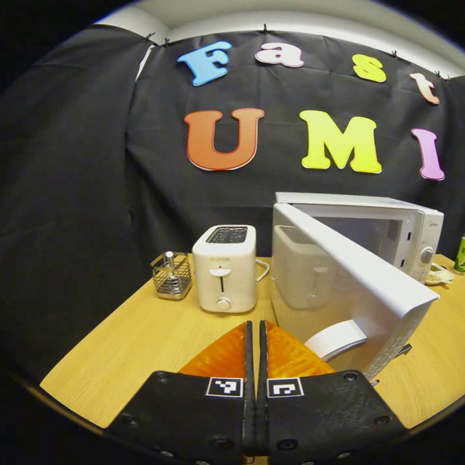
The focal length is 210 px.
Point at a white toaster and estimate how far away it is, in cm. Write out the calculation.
Location: (225, 246)
Opposite edges: (194, 269), (255, 268)
Size in the image = √((255 - 194)² + (269 - 268)²) = 61 px
Physical size ≈ 11.3 cm
Depth = focal length · physical size / size in the image = 210 · 11.3 / 61 = 38.9 cm
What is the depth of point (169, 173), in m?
0.68
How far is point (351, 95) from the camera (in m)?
0.63
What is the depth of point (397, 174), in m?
0.69
